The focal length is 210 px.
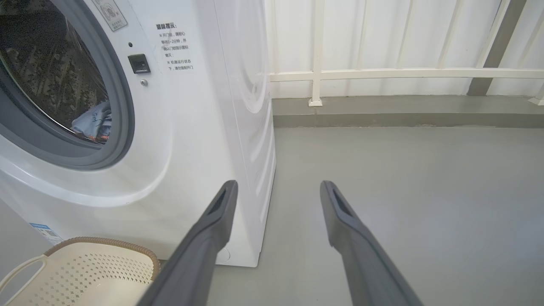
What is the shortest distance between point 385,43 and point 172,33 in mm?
984

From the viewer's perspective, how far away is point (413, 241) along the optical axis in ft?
1.619

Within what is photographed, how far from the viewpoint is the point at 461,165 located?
69.5 cm

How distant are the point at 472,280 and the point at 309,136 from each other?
66.8 centimetres

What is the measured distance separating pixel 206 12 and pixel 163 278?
0.770ft

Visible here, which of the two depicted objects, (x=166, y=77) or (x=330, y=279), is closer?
(x=166, y=77)

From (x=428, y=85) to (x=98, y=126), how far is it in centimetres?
132.7

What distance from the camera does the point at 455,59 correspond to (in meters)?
0.907

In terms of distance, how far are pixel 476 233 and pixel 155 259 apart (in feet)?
2.386

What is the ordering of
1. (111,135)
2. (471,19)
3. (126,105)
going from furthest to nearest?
1. (471,19)
2. (111,135)
3. (126,105)

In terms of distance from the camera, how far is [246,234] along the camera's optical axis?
1.274 ft

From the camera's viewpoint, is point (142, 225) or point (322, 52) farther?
point (322, 52)

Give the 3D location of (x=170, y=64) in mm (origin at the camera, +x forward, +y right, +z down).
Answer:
(222, -110, -95)

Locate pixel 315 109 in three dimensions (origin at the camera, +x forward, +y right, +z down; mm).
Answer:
(1009, 210, -211)

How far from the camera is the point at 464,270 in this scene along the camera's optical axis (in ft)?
1.393

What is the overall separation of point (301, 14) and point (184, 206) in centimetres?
87.1

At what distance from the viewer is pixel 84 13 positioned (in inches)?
8.54

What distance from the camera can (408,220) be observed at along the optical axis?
54.1 cm

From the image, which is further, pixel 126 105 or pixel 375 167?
pixel 375 167

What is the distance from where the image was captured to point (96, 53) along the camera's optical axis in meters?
0.238

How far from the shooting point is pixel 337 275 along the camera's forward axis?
1.468ft

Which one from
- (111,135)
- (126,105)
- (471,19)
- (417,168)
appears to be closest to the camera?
(126,105)

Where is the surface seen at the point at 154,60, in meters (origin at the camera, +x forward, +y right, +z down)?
(0.237, -0.136, -0.107)
